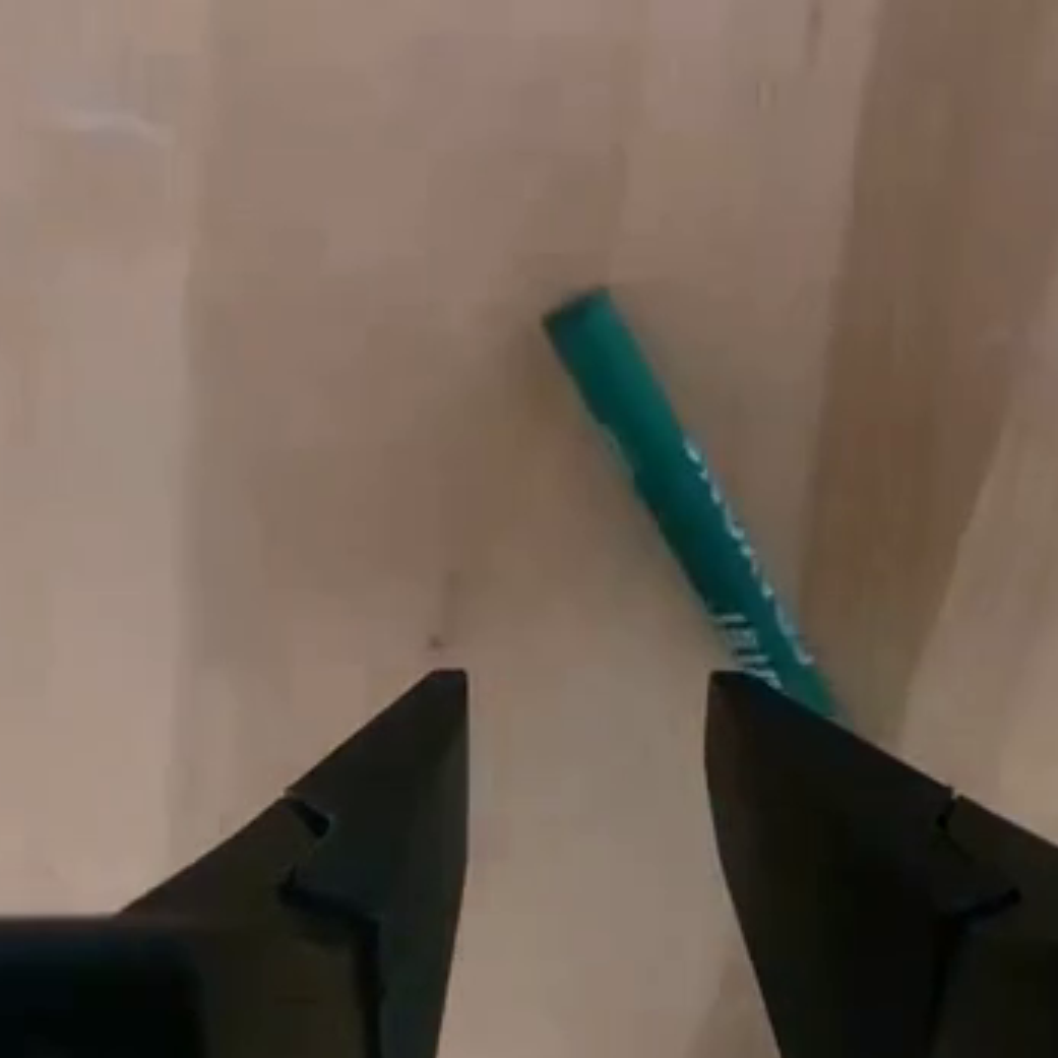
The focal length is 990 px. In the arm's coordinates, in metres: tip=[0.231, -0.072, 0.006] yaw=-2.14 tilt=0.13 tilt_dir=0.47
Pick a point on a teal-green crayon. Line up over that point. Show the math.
Teal-green crayon: pixel (690, 510)
Going straight down, the gripper lands at: (598, 650)
Error right in the picture ≈ 0.010 m
Error up in the picture ≈ 0.020 m
Picture right, in the arm's axes = (cos(yaw), sin(yaw)) = (cos(-2.14), sin(-2.14)) = (-0.539, -0.842)
Picture up, in the arm's axes = (-sin(yaw), cos(yaw)) = (0.842, -0.539)
Move = error right × picture right + error up × picture up = 0.010 × (-0.539, -0.842) + 0.020 × (0.842, -0.539) = (0.011, -0.019) m
New position = tip + move = (0.231, -0.072) + (0.011, -0.019) = (0.242, -0.091) m
Length of the move = √(0.011² + (-0.019)²) = 0.022 m
Lined up already (within 0.02 m)? 0.022 ≥ 0.02, so no
